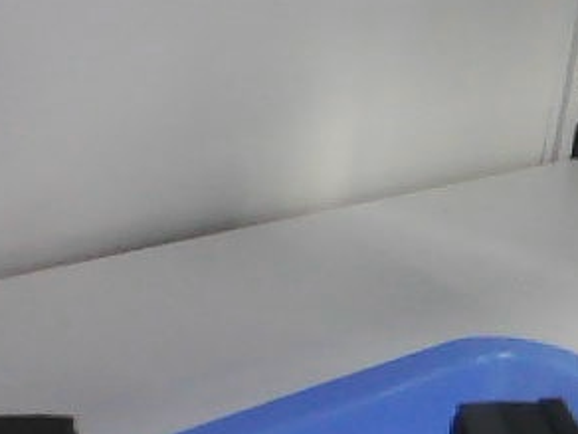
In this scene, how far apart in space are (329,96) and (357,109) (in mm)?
23

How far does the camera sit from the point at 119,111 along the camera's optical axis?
0.441 m

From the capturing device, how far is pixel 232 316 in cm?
40.6

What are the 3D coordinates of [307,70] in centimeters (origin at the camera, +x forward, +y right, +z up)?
(50.0, 1.0, 7.5)

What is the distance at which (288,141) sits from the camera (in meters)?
0.508

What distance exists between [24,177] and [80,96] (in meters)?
0.043

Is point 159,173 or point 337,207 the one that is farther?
point 337,207

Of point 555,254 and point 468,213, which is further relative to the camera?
point 468,213

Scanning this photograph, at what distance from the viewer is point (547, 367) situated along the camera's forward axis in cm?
32.5

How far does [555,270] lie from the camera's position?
0.479 m

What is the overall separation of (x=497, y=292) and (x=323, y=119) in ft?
0.440

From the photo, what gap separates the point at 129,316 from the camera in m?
0.399

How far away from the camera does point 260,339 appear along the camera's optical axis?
389mm

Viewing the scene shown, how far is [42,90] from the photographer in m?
0.415

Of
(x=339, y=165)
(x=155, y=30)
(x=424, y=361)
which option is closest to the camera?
(x=424, y=361)

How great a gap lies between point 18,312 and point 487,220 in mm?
261

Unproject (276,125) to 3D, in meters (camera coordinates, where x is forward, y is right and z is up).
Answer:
(0.499, -0.007, 0.047)

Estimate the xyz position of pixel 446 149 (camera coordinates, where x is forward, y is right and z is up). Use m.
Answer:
(0.587, 0.094, 0.040)

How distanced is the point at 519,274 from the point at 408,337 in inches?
3.71

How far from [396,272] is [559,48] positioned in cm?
23.6

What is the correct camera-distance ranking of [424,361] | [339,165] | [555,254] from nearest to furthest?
[424,361]
[555,254]
[339,165]

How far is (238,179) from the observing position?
19.54 inches

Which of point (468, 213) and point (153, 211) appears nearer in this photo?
point (153, 211)
